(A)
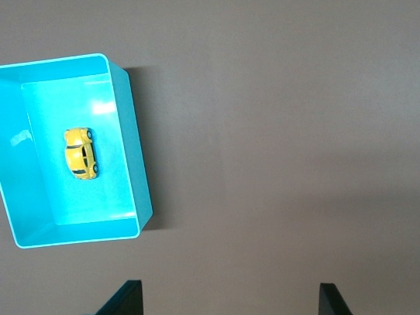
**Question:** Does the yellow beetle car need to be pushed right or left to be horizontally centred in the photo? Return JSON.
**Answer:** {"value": "right"}

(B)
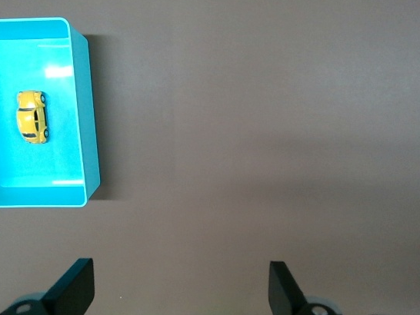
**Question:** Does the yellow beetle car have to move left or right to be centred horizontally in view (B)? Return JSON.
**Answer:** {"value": "right"}

